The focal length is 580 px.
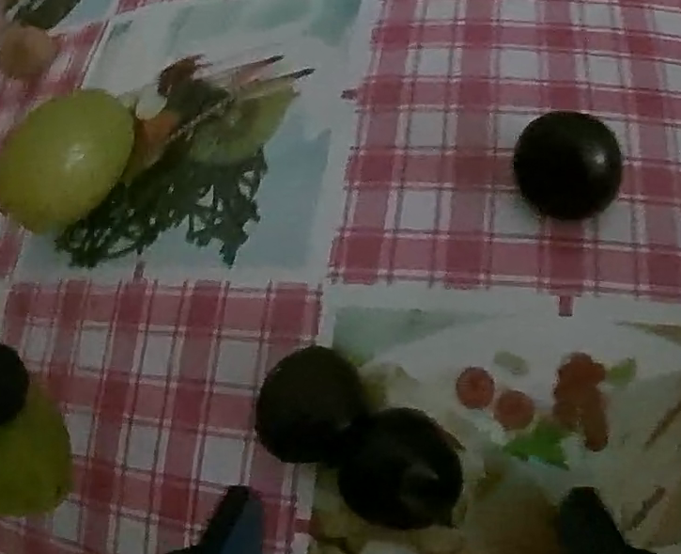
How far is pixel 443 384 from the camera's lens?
0.14 m

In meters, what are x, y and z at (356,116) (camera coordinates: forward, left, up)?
(0.170, -0.004, 0.049)

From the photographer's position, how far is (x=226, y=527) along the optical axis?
97mm

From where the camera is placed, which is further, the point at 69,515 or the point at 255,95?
the point at 255,95

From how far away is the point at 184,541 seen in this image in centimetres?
13.7

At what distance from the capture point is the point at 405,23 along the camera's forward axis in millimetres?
180

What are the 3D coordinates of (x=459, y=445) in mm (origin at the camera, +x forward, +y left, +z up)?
(129, -28, -39)

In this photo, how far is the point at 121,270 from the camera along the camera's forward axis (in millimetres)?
174

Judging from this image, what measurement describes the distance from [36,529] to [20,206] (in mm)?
100

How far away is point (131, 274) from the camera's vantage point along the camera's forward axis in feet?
0.56

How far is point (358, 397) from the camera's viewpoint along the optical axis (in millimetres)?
124

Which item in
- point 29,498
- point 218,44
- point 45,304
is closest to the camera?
point 29,498

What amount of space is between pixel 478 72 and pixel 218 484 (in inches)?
5.47

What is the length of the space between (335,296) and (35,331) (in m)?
0.11

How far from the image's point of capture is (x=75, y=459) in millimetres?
155

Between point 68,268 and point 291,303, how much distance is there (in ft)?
0.28

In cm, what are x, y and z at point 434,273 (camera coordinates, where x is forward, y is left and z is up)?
(14.5, -2.4, 0.1)

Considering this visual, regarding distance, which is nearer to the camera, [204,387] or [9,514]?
[9,514]

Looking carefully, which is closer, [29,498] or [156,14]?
[29,498]

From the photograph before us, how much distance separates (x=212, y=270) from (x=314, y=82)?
2.69 inches

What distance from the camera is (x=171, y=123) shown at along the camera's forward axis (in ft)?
0.63

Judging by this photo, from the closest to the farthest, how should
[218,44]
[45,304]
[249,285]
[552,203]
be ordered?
[552,203] → [249,285] → [45,304] → [218,44]

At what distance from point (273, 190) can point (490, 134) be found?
0.06 meters
